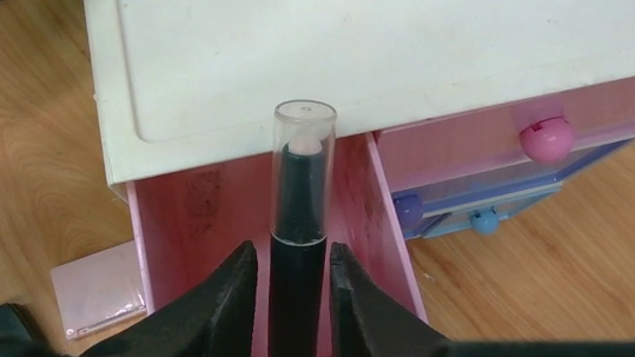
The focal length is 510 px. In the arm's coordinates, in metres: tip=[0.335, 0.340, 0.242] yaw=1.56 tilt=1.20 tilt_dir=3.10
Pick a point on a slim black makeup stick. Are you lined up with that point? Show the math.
Slim black makeup stick: at (304, 118)
Spot straight below the gripper: (295, 255)
Offset right in the image: about 0.001 m
Offset up in the image: about 0.031 m
Image right, in the arm's axes = (cos(yaw), sin(yaw)) = (cos(1.56), sin(1.56)) = (0.011, 1.000)
Image up, in the arm's axes = (-sin(yaw), cos(yaw)) = (-1.000, 0.011)
Move = offset right * image right + offset up * image up = 0.001 * (0.011, 1.000) + 0.031 * (-1.000, 0.011) = (-0.031, 0.001) m
Target = tip + move = (0.335, 0.340) + (-0.031, 0.001) = (0.304, 0.341) m
Distance to move = sqrt((-0.031)^2 + 0.001^2) = 0.031 m
Lined up (within 0.02 m)? 0.031 >= 0.02, so no
